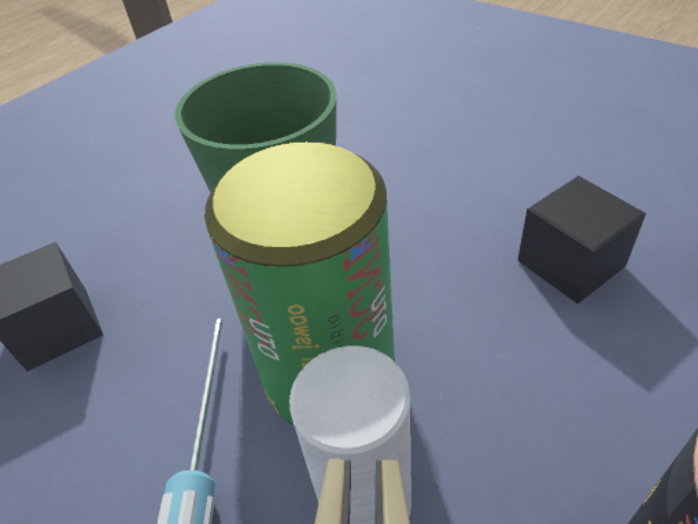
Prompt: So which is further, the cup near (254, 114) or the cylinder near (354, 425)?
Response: cup

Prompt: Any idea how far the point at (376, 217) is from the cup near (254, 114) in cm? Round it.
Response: 15

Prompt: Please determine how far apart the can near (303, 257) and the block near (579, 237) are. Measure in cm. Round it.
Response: 16

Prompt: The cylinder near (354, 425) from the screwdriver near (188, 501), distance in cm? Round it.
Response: 10

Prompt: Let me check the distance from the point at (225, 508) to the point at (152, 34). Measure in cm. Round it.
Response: 51

